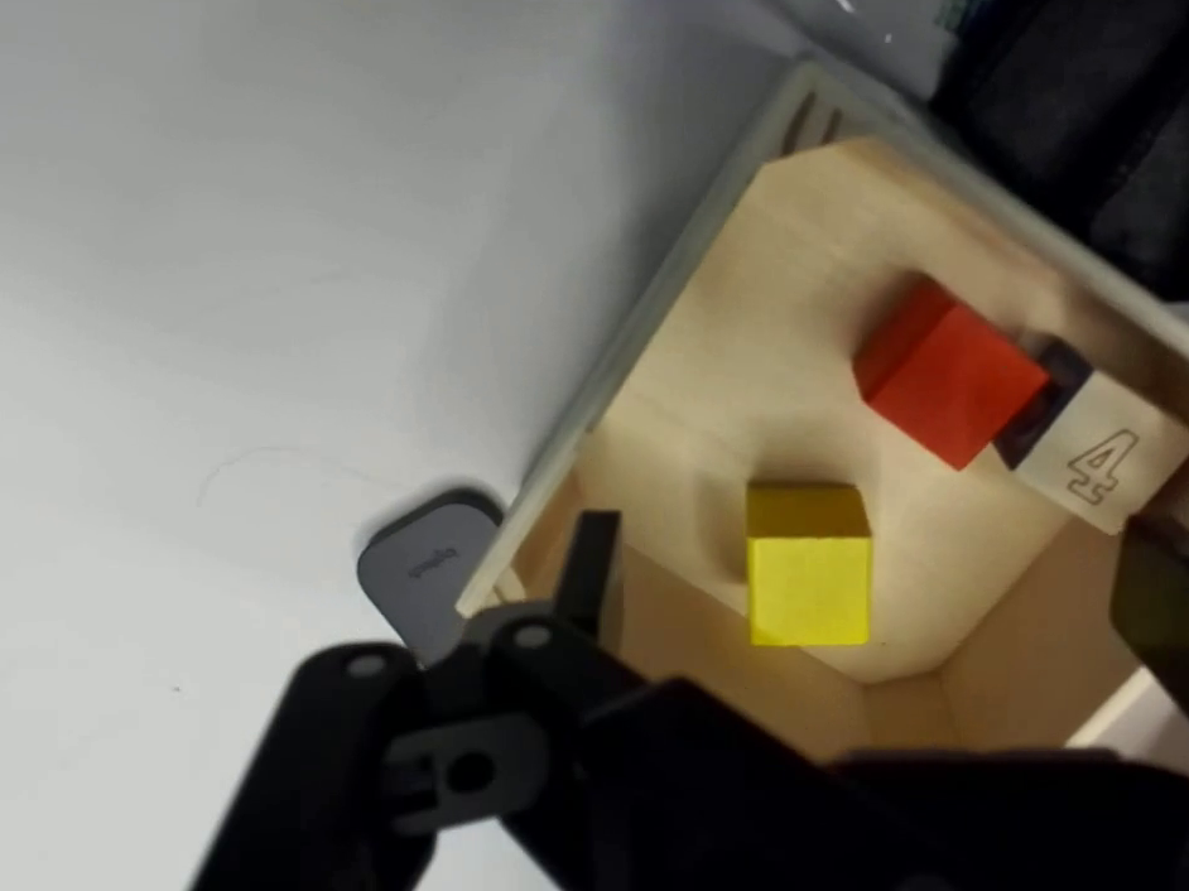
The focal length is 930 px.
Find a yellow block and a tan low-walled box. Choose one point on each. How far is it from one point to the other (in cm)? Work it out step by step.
Yellow block: at (809, 592), depth: about 22.3 cm
Tan low-walled box: at (686, 255), depth: about 18.8 cm
Gap across the image: about 8.0 cm
Depth gap = 22.3 - 18.8 = 3.5 cm
Distance = sqrt(gap across the image^2 + depth gap^2) = sqrt(8.0^2 + 3.5^2) = 8.7 cm
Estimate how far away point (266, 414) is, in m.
0.249
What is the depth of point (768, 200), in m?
0.220
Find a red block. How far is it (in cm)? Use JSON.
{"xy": [957, 379], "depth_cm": 20.5}
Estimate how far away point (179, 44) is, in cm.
21.5
